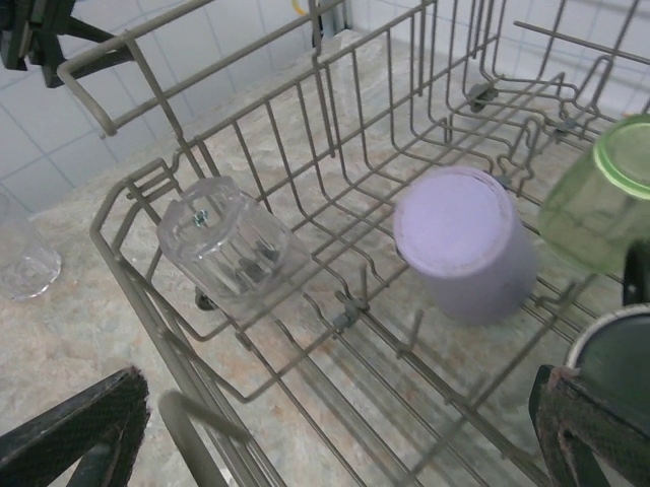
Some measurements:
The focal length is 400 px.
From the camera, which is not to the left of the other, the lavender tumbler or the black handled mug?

The black handled mug.

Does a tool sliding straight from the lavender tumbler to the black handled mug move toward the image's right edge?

Yes.

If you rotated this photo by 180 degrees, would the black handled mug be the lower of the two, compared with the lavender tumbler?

No.

